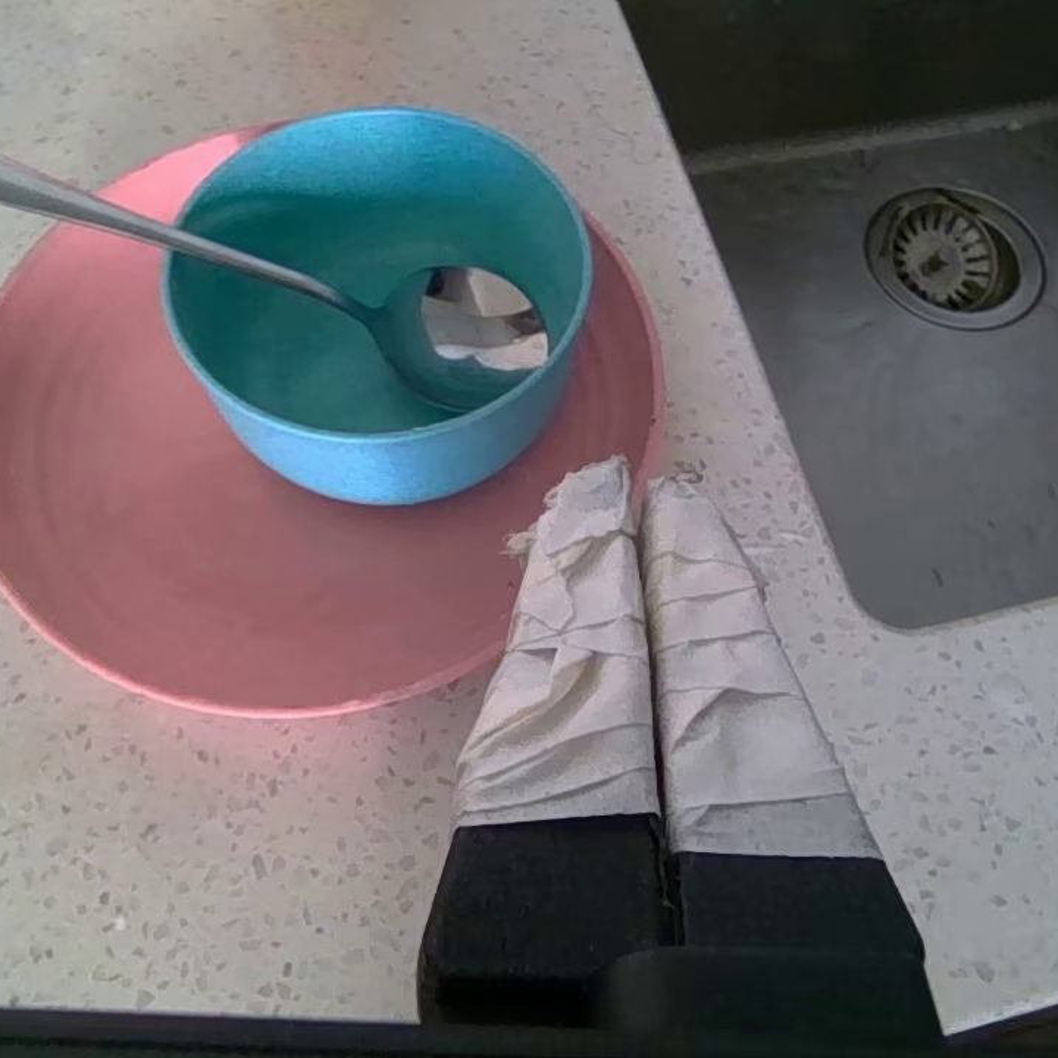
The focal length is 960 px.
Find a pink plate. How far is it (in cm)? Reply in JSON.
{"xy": [103, 559], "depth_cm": 26.4}
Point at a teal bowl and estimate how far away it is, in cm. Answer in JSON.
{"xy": [368, 441], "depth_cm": 24.1}
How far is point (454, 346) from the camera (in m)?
0.274
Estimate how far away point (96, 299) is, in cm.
29.3
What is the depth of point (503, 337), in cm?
27.2
